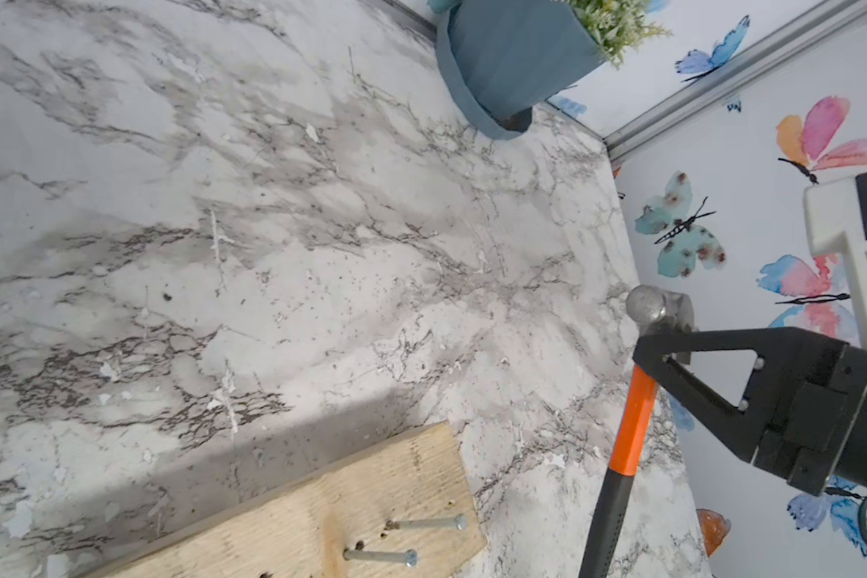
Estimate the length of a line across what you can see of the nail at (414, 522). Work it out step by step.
Real span ≈ 4.3 cm
Edges: (386, 522), (466, 522)
Apparent span = 466 - 386 = 80 px
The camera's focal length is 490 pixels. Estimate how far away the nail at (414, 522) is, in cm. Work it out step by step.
Distance = focal length × real span / apparent span = 490 × 4.3 / 80 = 26.3 cm
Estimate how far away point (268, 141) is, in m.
0.324
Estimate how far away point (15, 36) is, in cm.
23.8
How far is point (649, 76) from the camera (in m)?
0.653
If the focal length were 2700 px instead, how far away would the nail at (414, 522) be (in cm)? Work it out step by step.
Distance = focal length × real span / apparent span = 2700 × 4.3 / 80 = 145.1 cm
